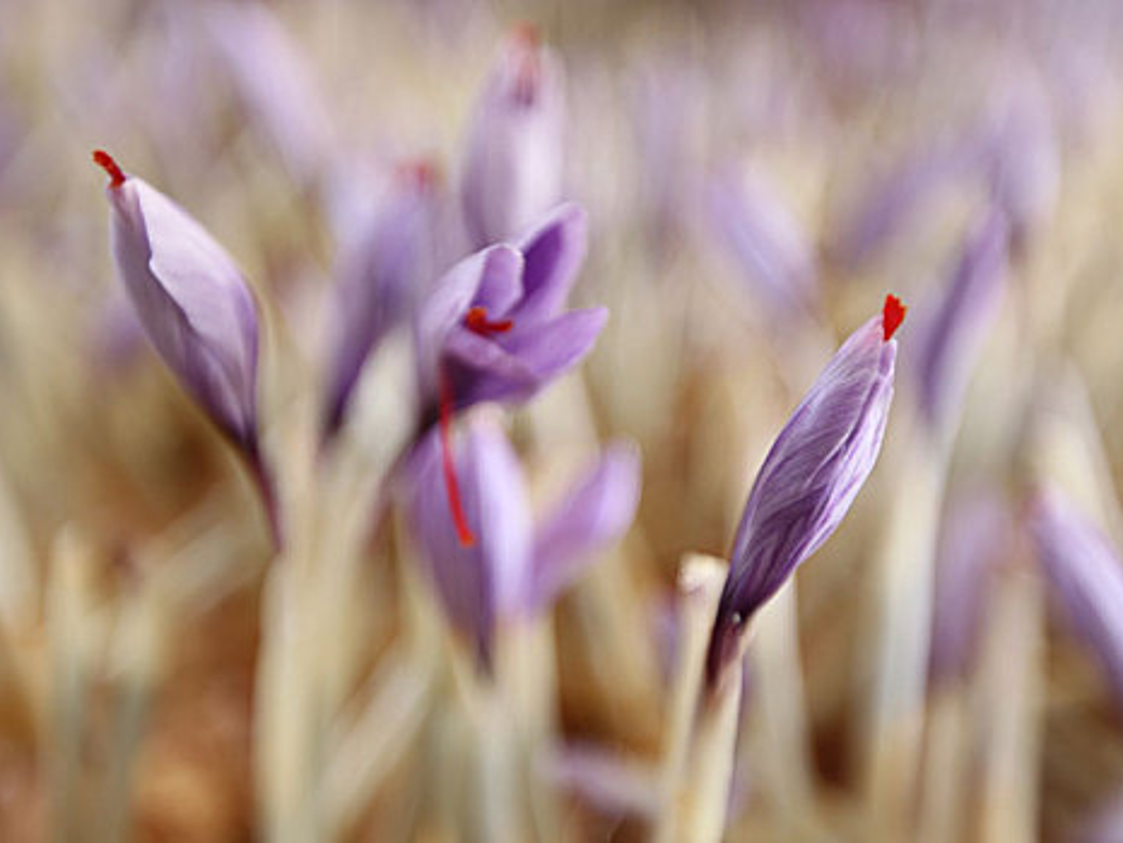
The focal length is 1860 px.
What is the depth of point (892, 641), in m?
0.31
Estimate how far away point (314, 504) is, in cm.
27.2
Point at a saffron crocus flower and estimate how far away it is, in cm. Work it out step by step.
Position in the image: (808, 475)
Edges: (707, 673), (900, 302)
Apparent size = sqrt((900 - 707)^2 + (673 - 302)^2) = 418 px
Real size: about 4.9 cm
Depth = focal length * real size / apparent size = 1860 * 4.9 / 418 = 21.8 cm
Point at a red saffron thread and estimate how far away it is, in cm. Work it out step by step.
Position in the image: (451, 463)
Edges: (439, 367), (461, 545)
Apparent size = sqrt((461 - 439)^2 + (545 - 367)^2) = 179 px
Real size: about 2.5 cm
Depth = focal length * real size / apparent size = 1860 * 2.5 / 179 = 26.0 cm
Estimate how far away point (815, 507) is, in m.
0.22
